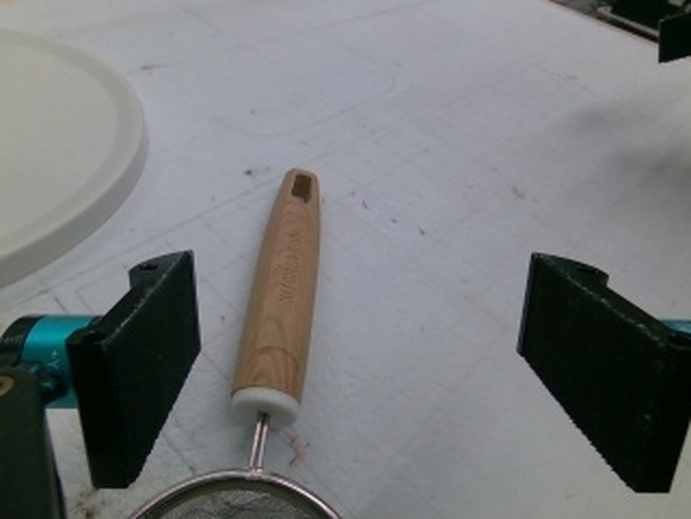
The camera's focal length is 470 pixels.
The point at (x=493, y=219) nearer to the lens than the point at (x=288, y=316)? True or false? false
The strainer at (x=275, y=325) — depth? No need to be exact. Write numbers in words. fifteen centimetres
camera to the point at (x=18, y=355) distance pls
No need to be exact. Write numbers in words. six centimetres
Which sits in front relative to the camera, the point at (x=48, y=234) or the point at (x=590, y=394)? the point at (x=590, y=394)
distance from camera to the point at (x=543, y=401)? No need to be exact. Write numbers in words. seventeen centimetres
I want to know how far the point at (x=387, y=431) is from the camera. No need to be exact. Write numbers in words. fifteen centimetres
Please compute the straight-line distance between the strainer at (x=275, y=325) and the point at (x=590, y=394). No need to be exact. Write numbers in words. nine centimetres
